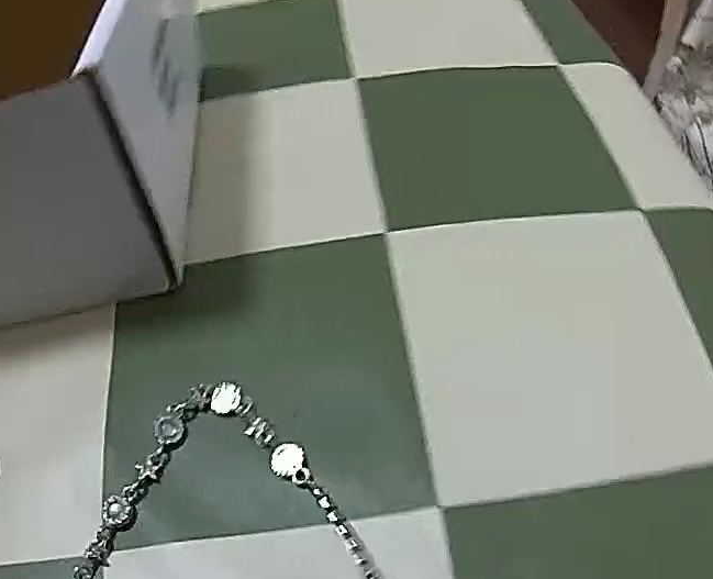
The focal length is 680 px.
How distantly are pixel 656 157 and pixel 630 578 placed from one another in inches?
5.51

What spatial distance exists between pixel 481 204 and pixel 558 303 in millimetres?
40

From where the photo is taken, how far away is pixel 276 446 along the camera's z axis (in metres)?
0.150

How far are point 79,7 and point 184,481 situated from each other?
18.4 cm

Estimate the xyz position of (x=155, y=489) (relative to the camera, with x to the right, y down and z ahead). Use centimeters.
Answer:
(-4.7, 4.4, 14.6)

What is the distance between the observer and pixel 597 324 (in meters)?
0.165

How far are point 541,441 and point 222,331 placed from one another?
0.084 metres

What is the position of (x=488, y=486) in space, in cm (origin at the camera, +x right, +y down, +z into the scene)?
(2.9, 4.2, 14.0)

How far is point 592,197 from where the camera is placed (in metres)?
0.195

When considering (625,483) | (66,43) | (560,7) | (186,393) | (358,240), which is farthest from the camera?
(560,7)

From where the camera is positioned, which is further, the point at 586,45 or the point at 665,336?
the point at 586,45

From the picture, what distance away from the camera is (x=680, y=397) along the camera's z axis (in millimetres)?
150

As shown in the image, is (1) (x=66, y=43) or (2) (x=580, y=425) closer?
(2) (x=580, y=425)

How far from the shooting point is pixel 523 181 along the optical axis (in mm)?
200

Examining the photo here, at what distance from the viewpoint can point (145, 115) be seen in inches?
6.30

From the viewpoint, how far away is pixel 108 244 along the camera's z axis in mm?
164

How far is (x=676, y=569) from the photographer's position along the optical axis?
124 millimetres

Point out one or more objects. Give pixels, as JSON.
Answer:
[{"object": "silver chain necklace", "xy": [136, 489]}]
